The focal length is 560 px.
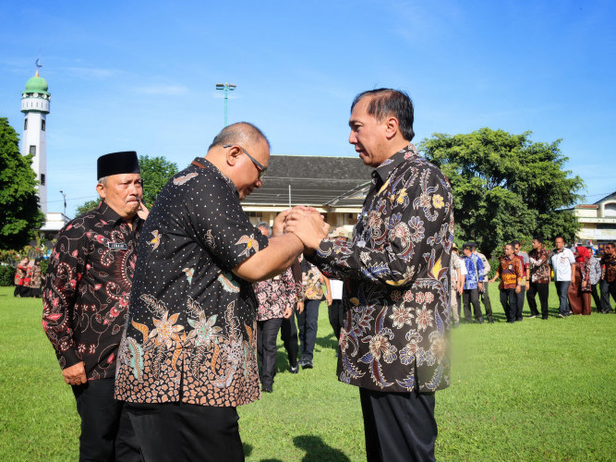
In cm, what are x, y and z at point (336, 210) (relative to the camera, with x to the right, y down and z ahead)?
(255, -185, 4981)

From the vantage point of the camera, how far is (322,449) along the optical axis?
214 inches

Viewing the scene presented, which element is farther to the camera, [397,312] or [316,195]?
[316,195]

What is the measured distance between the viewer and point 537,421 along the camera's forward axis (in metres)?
6.21

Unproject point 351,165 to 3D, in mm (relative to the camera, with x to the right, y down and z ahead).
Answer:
(5095, -7654, 65674)

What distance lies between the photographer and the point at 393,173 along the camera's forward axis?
3028 mm

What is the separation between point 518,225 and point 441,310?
5071cm

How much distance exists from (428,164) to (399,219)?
0.38 meters

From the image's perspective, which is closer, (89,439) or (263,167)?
(263,167)

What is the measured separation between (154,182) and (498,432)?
203ft

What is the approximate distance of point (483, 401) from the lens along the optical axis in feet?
23.4

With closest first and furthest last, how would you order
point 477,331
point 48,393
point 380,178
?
1. point 380,178
2. point 48,393
3. point 477,331

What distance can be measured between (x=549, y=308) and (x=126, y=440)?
19489mm

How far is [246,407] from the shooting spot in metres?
7.18

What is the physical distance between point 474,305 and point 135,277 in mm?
15630

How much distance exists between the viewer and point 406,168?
2.97 m

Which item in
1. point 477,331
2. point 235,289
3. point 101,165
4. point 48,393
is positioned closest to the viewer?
point 235,289

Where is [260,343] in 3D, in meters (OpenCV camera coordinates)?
(-0.78, 1.86, 9.24)

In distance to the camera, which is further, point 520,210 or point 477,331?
point 520,210

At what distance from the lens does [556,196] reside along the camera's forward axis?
51649 mm

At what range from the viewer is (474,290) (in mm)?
16844

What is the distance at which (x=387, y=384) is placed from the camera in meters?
2.80

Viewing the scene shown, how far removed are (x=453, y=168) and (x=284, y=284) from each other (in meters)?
44.6
